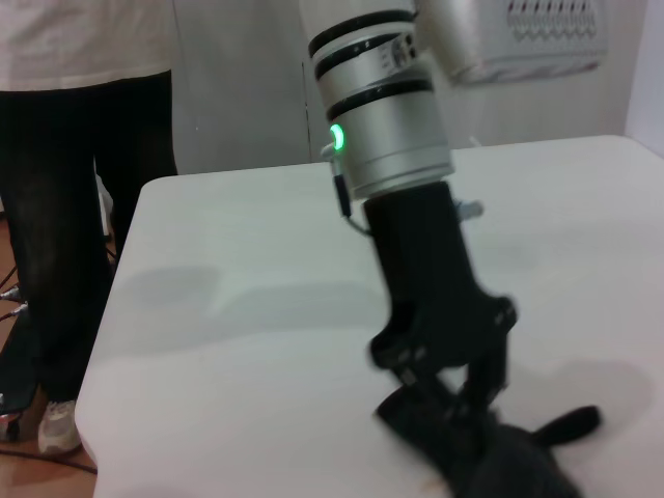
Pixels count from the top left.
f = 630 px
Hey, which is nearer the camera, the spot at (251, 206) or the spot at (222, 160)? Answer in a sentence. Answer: Pretty sure it's the spot at (251, 206).
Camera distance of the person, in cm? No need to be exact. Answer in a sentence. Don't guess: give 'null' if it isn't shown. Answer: Its depth is about 122 centimeters.
